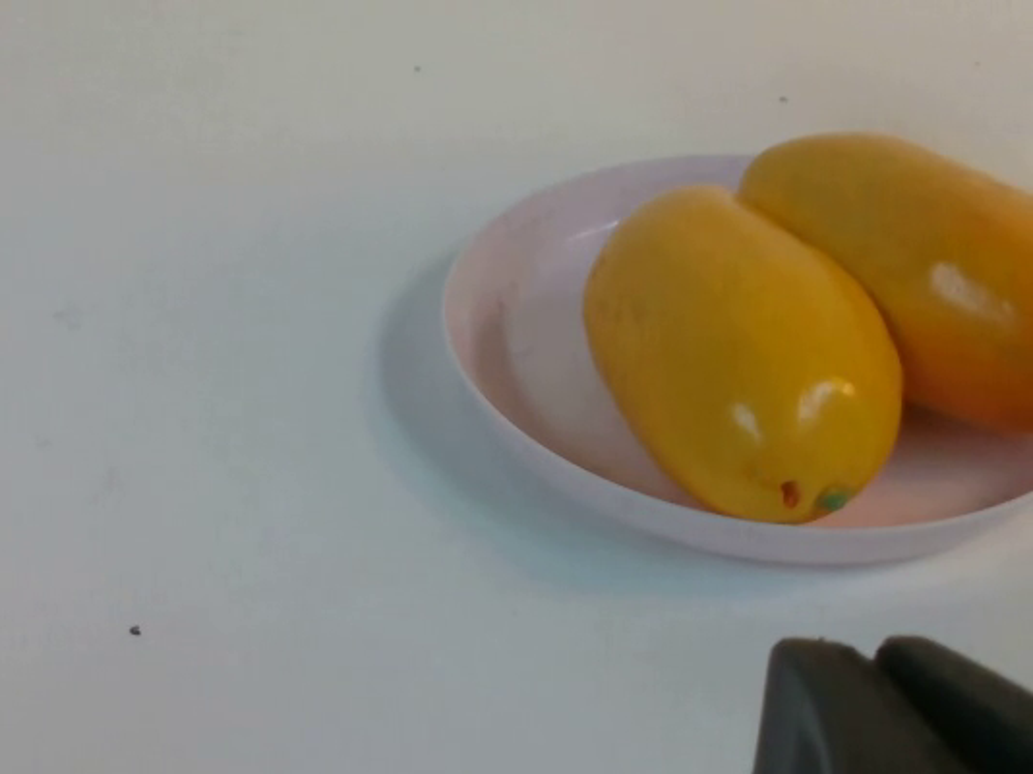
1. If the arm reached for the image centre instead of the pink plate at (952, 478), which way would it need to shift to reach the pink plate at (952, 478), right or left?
Right.
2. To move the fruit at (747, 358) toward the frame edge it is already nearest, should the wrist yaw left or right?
Left.
